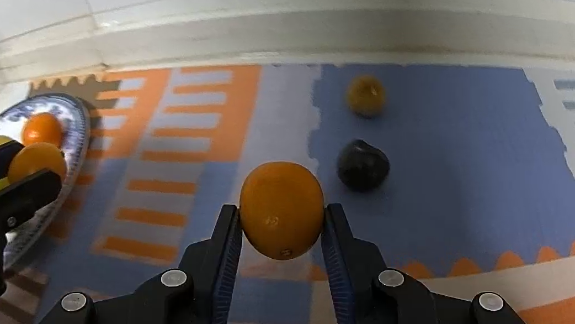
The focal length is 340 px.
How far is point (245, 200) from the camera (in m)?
0.11
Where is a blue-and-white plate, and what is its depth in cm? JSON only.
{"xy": [69, 109], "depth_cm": 27.5}
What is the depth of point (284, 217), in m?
0.10
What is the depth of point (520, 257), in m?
0.14
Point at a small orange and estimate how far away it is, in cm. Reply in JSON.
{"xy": [280, 197], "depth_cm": 10.7}
